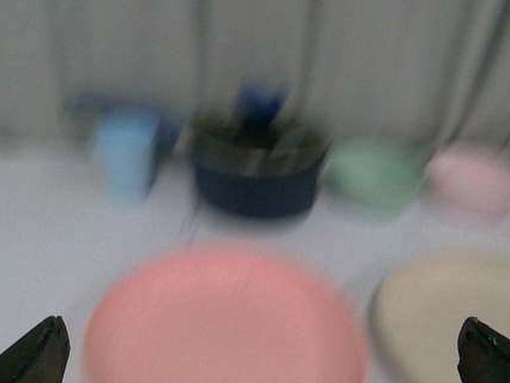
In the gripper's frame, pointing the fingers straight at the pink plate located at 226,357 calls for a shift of 5 mm to the right and 203 mm down.
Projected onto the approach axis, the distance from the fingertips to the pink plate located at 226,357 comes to 186 mm.
